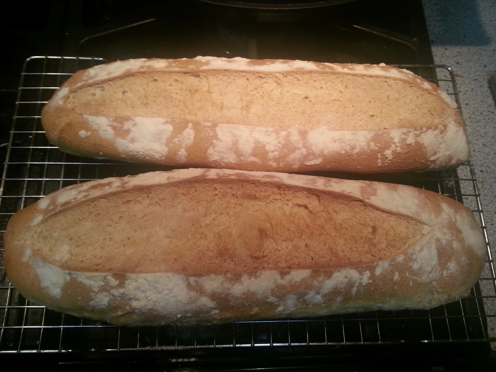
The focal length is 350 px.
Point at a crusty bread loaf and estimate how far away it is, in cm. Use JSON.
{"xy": [241, 248], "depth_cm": 26.5}
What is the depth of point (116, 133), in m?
0.29
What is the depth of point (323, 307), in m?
0.27
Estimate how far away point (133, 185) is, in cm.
27.7
